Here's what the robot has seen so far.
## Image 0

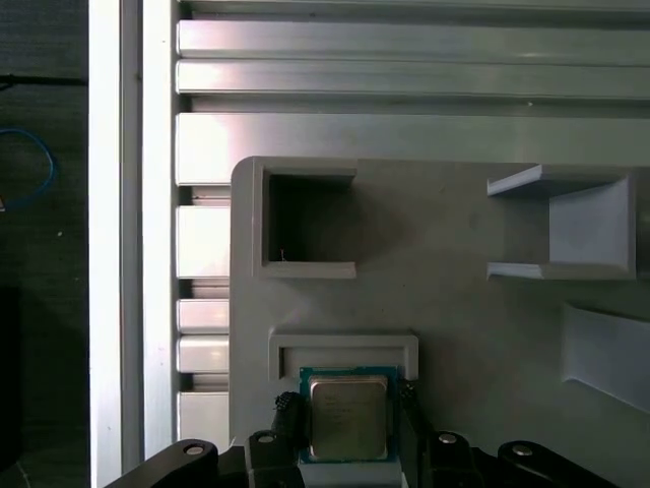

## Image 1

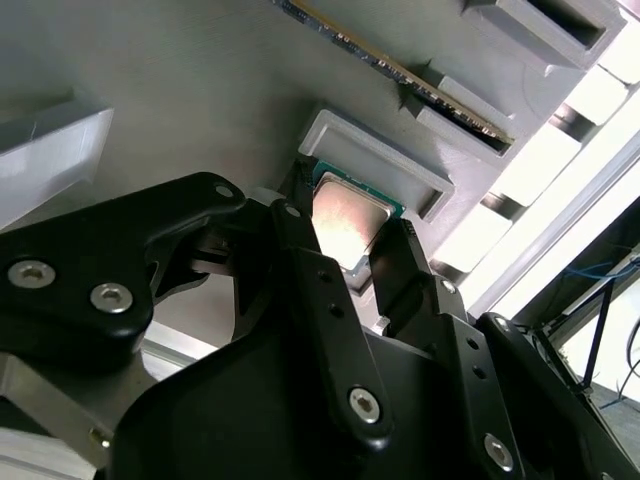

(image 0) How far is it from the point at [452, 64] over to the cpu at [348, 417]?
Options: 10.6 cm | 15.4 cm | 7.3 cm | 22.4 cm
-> 15.4 cm
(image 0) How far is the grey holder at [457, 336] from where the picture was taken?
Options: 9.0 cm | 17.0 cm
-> 17.0 cm
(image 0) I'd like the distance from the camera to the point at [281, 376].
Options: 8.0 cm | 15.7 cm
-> 15.7 cm
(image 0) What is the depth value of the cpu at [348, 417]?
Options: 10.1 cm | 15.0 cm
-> 15.0 cm
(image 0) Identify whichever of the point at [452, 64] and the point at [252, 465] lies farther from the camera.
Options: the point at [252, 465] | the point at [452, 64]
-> the point at [452, 64]
